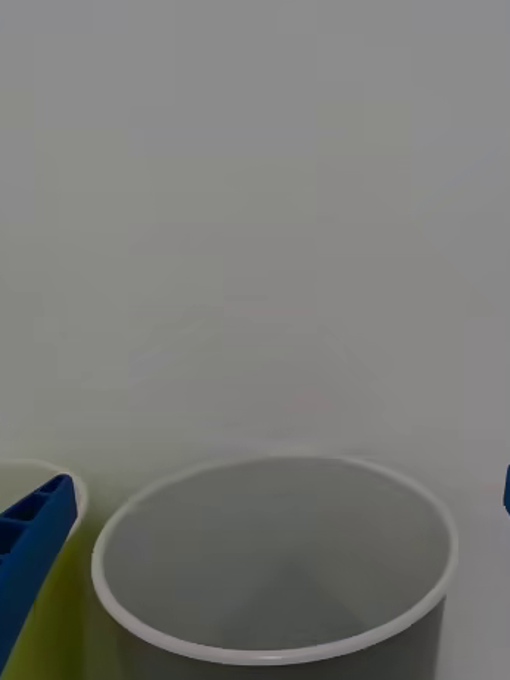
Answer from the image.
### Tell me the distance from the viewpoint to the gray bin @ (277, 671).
24.7cm from the camera.

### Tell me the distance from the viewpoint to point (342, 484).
42.2cm from the camera.

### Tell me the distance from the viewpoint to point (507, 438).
41.6cm from the camera.

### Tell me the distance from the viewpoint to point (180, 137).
39.9cm from the camera.

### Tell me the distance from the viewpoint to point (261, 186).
39.9cm from the camera.

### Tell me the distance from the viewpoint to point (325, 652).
24.8cm from the camera.

